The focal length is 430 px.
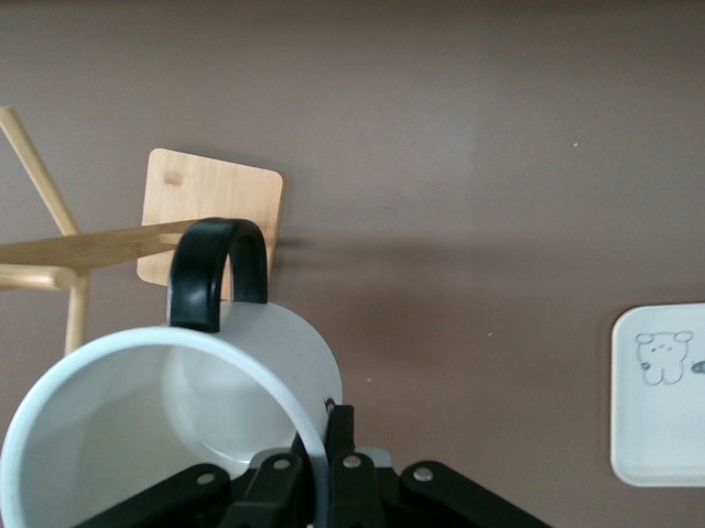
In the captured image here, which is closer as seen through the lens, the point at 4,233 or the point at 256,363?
the point at 256,363

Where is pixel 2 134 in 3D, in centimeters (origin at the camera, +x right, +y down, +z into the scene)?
(-43.4, -16.5, 52.0)

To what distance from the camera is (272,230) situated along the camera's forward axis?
49.4 centimetres

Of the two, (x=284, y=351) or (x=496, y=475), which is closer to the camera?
(x=284, y=351)

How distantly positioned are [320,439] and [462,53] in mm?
446

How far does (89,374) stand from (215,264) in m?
0.06

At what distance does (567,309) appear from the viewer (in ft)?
1.59

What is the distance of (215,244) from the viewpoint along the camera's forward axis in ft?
0.44

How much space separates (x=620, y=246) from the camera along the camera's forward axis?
467 mm

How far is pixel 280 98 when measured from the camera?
1.565 feet

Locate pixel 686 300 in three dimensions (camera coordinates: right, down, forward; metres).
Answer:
(0.367, 0.036, 0.469)

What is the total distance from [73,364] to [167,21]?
48.5 cm

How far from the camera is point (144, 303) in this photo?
535 mm

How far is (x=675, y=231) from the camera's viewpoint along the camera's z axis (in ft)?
1.50

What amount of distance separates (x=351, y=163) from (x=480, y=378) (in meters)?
0.29

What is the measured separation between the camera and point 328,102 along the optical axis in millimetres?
473

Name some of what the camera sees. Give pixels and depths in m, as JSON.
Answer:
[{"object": "white cup", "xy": [133, 441], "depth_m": 0.162}, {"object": "rack peg", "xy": [100, 249], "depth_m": 0.298}]

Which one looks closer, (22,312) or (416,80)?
(416,80)
